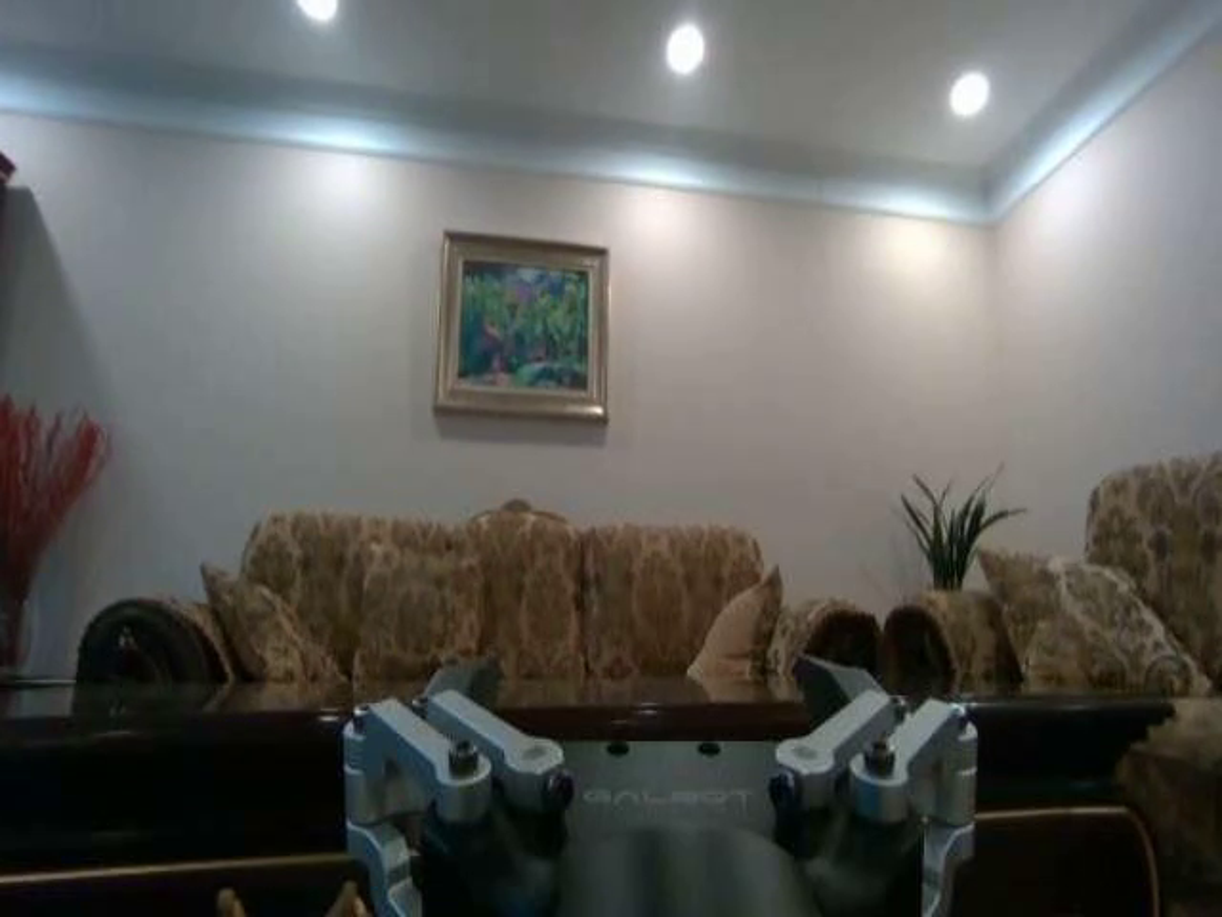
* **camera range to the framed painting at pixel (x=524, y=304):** 293 centimetres
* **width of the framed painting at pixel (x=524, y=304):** 78 centimetres
